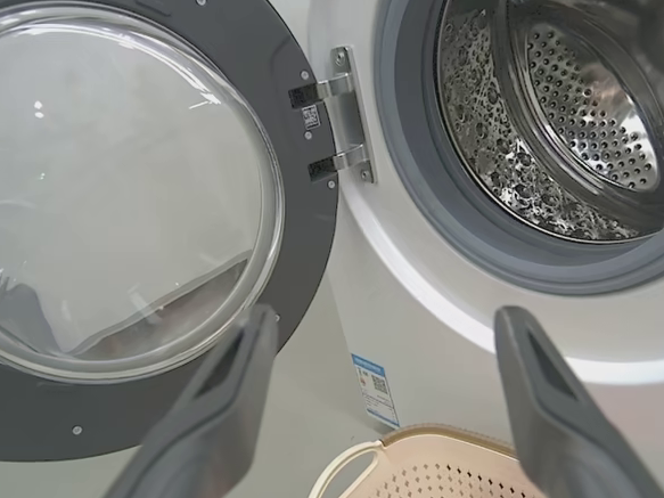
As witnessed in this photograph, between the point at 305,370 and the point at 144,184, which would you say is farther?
the point at 305,370

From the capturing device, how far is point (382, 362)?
2.244 feet

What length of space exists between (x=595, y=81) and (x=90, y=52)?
37.9cm

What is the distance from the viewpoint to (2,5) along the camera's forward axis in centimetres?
38.8

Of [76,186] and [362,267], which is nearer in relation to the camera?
[76,186]

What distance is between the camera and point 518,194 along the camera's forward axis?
533 mm

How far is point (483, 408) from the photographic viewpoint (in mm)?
576

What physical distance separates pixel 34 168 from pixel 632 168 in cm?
44.9

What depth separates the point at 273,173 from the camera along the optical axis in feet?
1.697

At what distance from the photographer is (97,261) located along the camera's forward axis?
433 mm

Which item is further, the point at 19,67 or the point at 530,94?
the point at 530,94

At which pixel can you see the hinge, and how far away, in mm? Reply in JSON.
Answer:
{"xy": [343, 124], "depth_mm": 588}

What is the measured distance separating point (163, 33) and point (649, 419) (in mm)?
484

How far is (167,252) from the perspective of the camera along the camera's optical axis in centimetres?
46.2

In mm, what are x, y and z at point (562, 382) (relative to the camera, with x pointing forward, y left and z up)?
(89, -38, -22)

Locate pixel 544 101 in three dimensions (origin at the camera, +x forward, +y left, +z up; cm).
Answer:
(49.4, -18.3, 12.7)

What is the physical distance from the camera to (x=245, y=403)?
0.085m

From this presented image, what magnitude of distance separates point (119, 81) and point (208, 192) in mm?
103
